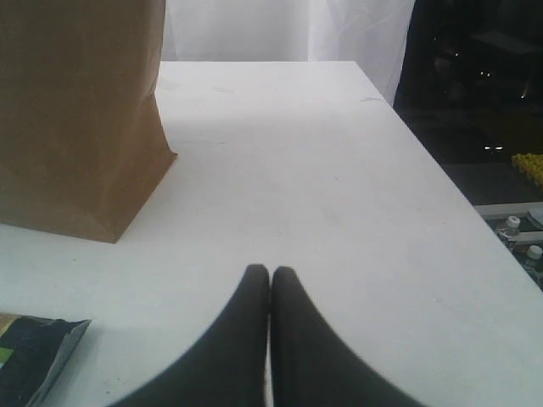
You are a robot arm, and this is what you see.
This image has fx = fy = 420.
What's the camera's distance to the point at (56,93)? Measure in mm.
257
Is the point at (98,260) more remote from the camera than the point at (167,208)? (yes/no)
no
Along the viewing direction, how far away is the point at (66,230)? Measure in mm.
343
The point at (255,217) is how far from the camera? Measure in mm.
376
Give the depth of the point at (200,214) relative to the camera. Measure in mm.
376
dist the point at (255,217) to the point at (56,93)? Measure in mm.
187
